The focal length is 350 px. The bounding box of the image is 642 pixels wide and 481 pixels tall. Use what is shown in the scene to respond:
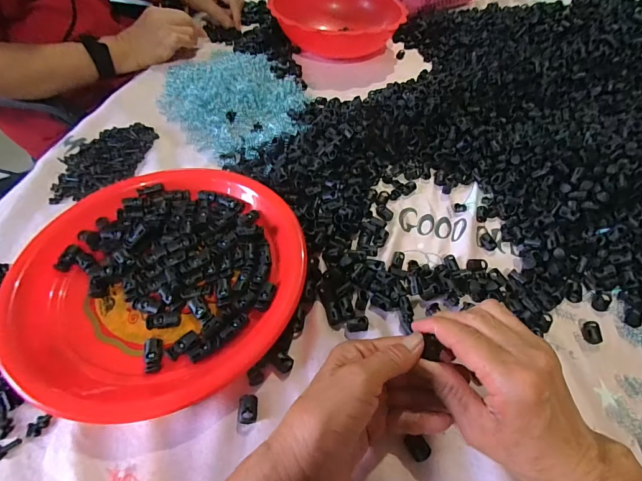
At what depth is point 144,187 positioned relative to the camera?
0.391 meters

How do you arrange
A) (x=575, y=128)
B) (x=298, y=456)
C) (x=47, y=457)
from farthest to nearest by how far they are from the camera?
1. (x=575, y=128)
2. (x=47, y=457)
3. (x=298, y=456)

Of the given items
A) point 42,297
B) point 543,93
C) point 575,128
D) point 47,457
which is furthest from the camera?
point 543,93

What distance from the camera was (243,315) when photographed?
1.043ft

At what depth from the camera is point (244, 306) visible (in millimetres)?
323

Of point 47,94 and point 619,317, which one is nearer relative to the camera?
point 619,317

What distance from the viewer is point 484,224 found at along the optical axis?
1.328ft

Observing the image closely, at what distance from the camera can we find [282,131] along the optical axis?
0.453m

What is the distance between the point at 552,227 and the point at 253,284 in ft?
1.068

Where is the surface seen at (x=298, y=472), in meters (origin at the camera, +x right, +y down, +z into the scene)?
(-0.012, 0.134, 0.203)

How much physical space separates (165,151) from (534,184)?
18.27 inches

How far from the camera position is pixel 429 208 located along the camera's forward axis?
41.7 centimetres

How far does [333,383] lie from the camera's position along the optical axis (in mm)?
221

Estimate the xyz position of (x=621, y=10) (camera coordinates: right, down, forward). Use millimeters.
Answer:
(466, -356, 507)

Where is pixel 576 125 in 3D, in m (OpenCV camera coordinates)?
(0.335, -0.151, 0.433)

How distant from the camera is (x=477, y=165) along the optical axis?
0.433 metres

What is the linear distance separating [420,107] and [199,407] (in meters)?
0.422

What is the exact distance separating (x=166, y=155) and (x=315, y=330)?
30.5cm

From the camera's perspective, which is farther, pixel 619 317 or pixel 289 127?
pixel 289 127

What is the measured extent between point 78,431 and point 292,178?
0.968 ft

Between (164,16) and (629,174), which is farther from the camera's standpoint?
(164,16)

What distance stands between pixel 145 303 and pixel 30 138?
532 millimetres

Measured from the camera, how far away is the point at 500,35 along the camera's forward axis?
0.563m
